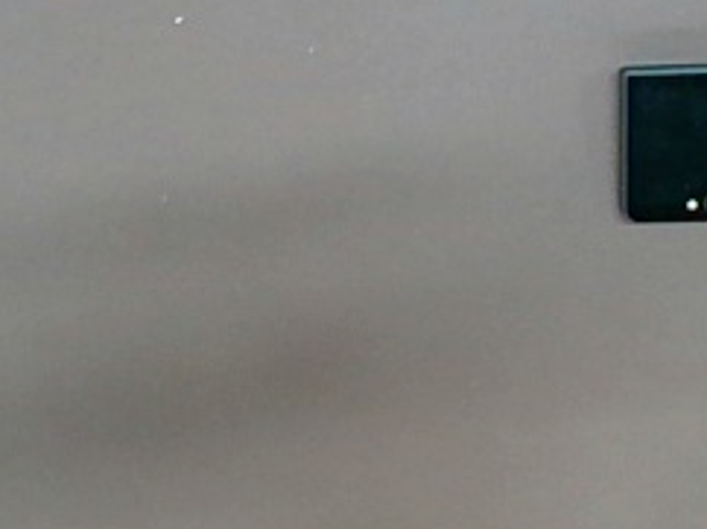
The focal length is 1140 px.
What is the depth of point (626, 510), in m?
0.649
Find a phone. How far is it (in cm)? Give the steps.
Location: (690, 144)
Edges: (690, 65), (690, 220)
Apparent span = 220 - 65 = 155 px
Physical span ≈ 8.3 cm
Depth = focal length · physical span / apparent span = 1140 · 8.3 / 155 = 61.0 cm
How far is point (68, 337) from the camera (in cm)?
64.5
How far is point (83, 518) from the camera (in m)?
0.666
